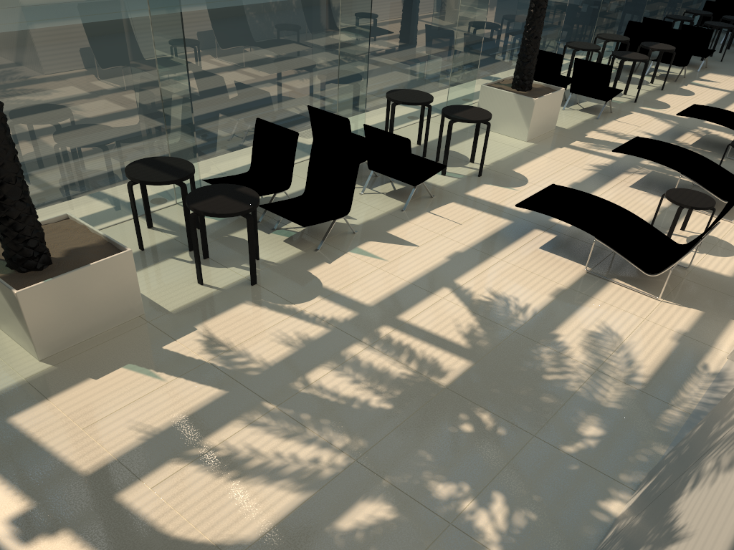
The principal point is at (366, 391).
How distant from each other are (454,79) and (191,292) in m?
7.00

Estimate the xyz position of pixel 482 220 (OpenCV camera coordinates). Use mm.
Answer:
(1419, -2098, 7662)

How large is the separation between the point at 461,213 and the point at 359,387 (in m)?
3.68

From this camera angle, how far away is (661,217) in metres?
8.07

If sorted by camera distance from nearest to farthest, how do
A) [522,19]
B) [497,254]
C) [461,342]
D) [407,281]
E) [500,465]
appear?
[500,465], [461,342], [407,281], [497,254], [522,19]

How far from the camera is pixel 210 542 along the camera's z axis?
3.85m

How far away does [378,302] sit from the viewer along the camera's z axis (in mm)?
6079

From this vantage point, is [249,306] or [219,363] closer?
[219,363]

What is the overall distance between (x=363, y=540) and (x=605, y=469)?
1.90 m

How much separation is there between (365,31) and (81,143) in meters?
3.92

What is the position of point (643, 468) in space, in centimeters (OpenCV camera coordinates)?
(202, 56, 458)

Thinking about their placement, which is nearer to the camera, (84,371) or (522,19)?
(84,371)

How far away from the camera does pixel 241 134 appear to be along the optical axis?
7742mm

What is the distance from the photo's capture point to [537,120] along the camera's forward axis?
392 inches

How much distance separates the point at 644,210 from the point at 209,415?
6464mm

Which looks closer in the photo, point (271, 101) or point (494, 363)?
point (494, 363)

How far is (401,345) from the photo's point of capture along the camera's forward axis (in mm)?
5559

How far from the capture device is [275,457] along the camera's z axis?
14.5 ft

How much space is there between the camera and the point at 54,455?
14.2 feet

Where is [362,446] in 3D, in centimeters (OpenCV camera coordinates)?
(-3, 40, 457)

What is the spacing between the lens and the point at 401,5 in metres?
8.87

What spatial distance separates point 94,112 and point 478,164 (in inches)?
206

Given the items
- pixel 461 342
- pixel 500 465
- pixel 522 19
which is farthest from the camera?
pixel 522 19
